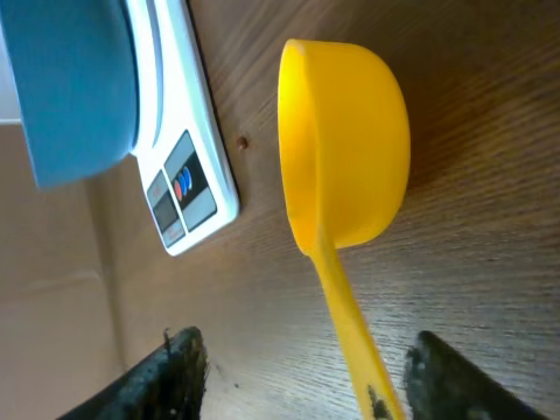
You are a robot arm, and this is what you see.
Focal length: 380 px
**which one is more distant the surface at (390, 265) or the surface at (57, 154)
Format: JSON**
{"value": "surface at (57, 154)"}

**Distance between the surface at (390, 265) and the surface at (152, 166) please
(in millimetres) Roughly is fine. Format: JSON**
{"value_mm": 243}

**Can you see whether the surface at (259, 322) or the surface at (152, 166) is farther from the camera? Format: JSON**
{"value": "surface at (152, 166)"}

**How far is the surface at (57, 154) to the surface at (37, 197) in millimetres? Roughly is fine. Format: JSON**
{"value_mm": 888}

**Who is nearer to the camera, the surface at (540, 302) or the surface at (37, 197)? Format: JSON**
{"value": "surface at (540, 302)"}

